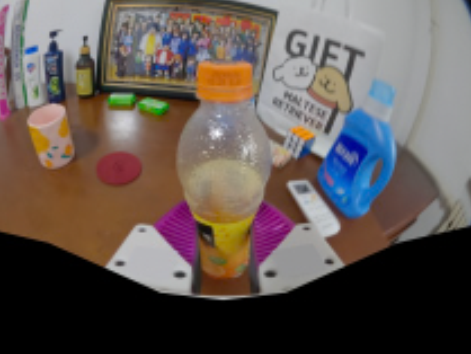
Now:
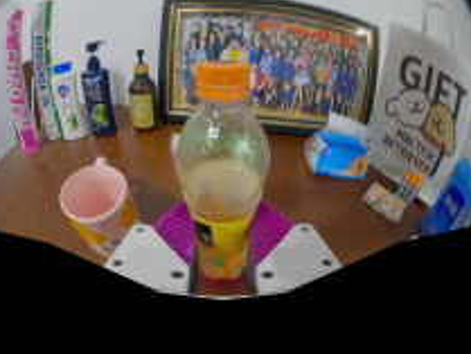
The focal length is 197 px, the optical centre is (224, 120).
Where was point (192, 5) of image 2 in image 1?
[126, 2]
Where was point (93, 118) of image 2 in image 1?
[49, 88]
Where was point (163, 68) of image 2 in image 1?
[101, 50]
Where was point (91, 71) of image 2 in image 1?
[51, 52]
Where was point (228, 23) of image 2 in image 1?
[150, 15]
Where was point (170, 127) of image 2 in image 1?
[103, 95]
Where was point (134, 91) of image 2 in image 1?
[79, 67]
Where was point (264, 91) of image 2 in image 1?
[173, 66]
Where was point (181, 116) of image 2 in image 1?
[112, 86]
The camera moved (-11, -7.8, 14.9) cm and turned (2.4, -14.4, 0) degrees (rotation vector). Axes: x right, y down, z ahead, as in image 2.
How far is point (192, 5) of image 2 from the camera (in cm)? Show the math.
In image 1: (126, 2)
Lens distortion: too large to triangulate
Depth ≈ 44.6 cm
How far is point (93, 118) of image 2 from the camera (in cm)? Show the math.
In image 1: (49, 88)
Lens distortion: too large to triangulate
Depth ≈ 41.9 cm
